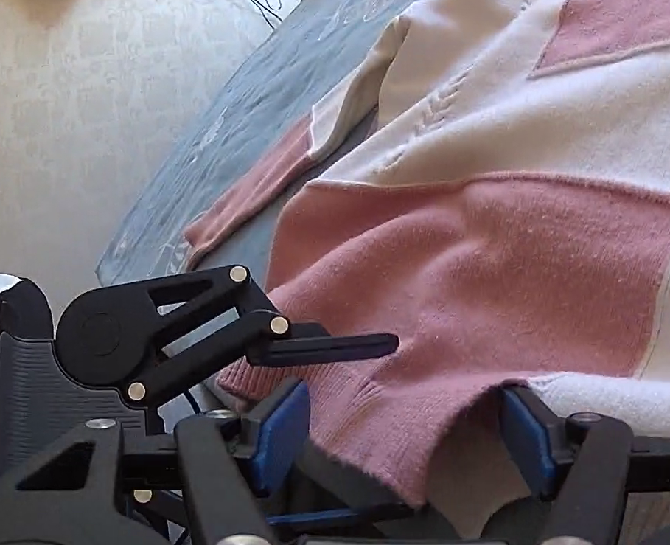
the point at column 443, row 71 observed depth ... 15.6 in
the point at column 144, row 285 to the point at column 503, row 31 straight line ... 11.9 in
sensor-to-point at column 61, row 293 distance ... 66.1 in
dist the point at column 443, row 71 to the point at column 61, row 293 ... 64.7 in
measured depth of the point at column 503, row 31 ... 14.1 in
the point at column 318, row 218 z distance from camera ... 14.3 in
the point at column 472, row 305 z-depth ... 9.2 in
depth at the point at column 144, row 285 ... 8.6 in
